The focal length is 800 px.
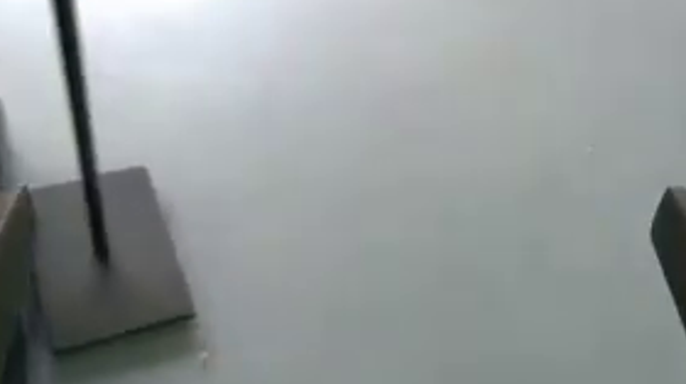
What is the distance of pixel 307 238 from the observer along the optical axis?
135.9 centimetres

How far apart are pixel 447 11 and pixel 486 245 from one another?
1.870 feet

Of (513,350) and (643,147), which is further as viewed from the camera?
(643,147)

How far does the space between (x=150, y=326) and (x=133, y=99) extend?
17.82 inches

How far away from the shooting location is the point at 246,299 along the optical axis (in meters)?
1.273

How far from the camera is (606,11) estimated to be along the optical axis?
1.825 metres

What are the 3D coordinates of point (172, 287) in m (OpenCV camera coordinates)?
(-0.263, 0.149, 1.218)

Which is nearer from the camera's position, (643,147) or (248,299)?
(248,299)

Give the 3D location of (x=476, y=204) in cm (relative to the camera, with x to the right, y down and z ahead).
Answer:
(23.6, 2.6, 146.8)

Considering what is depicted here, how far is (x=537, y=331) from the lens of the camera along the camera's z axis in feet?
4.402

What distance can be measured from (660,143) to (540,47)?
0.307m

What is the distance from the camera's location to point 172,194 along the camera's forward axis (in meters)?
1.349

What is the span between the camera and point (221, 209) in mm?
1353

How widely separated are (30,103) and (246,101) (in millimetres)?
381

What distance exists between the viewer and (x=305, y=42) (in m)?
1.602

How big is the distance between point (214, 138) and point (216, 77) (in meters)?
0.143

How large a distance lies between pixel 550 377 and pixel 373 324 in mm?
294

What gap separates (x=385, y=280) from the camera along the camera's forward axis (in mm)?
1343

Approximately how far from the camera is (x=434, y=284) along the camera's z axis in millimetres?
1355

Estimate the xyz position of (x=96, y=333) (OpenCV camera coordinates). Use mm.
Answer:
(-363, 211, 1152)

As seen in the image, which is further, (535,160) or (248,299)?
(535,160)
